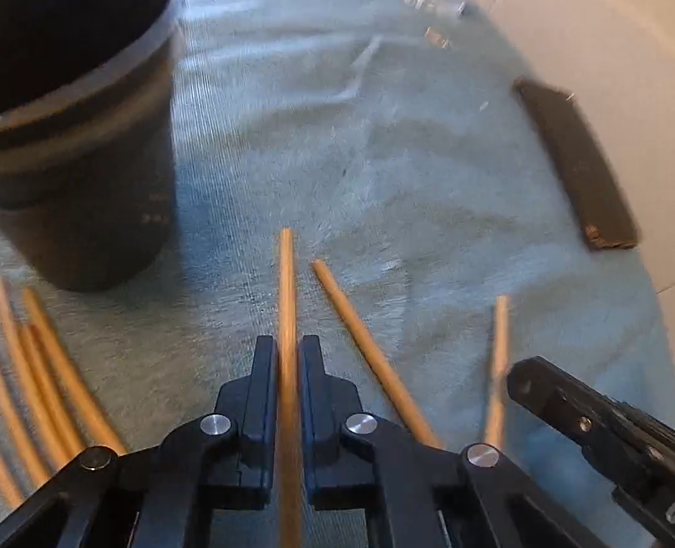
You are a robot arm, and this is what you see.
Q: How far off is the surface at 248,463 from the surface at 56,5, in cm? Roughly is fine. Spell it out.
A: fourteen centimetres
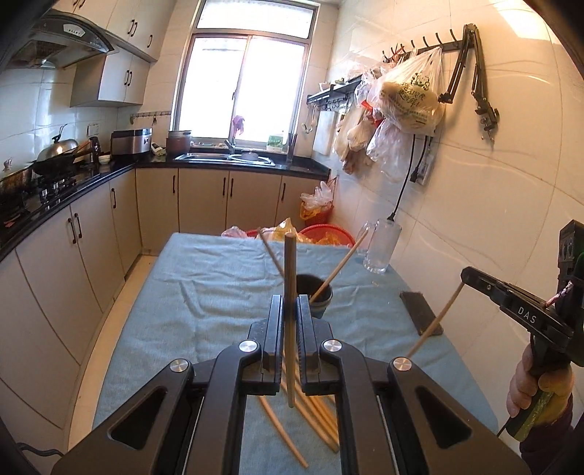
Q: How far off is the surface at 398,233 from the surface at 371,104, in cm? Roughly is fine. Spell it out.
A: forty-seven centimetres
